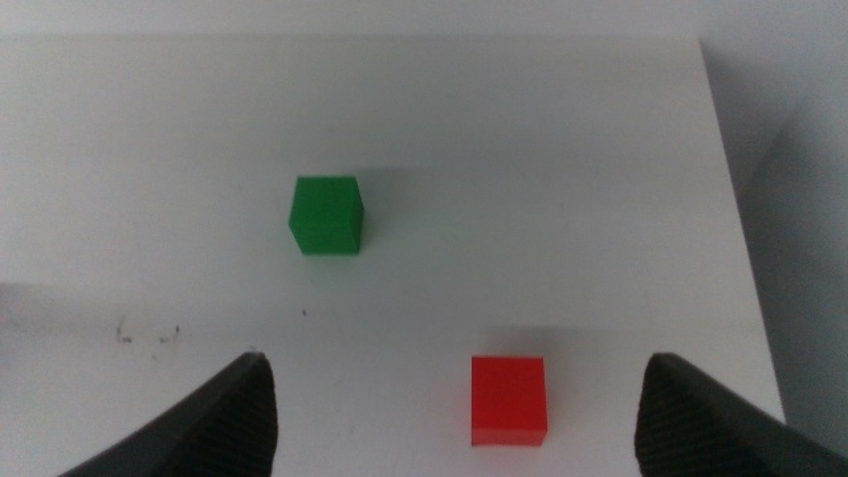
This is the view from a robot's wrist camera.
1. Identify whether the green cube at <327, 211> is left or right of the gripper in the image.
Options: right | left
left
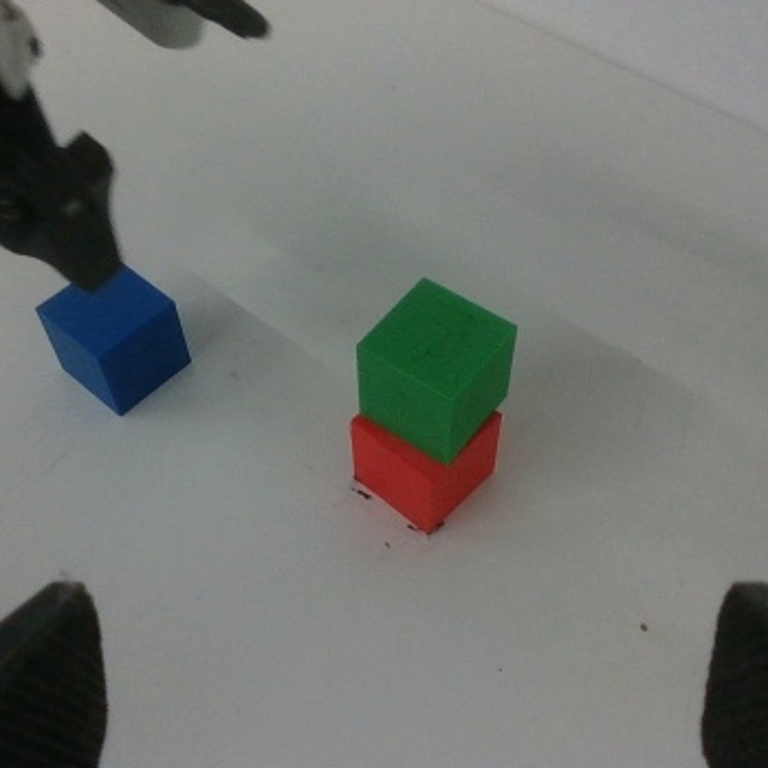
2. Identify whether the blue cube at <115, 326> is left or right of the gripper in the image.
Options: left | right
left
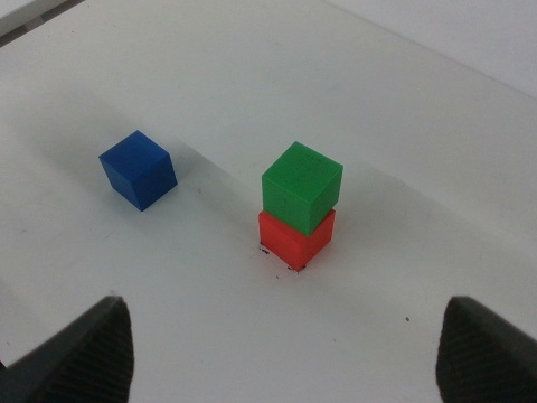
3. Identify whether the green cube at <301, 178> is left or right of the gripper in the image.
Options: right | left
right
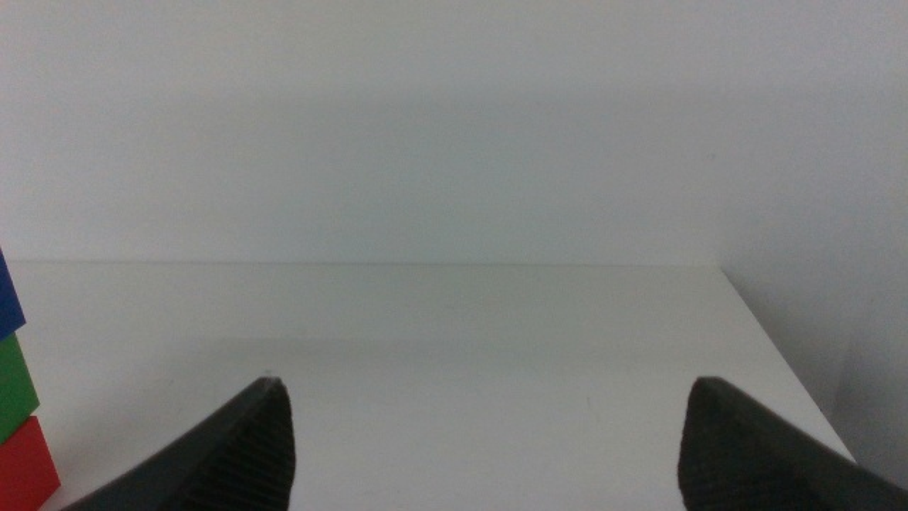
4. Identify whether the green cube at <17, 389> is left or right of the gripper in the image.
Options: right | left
left
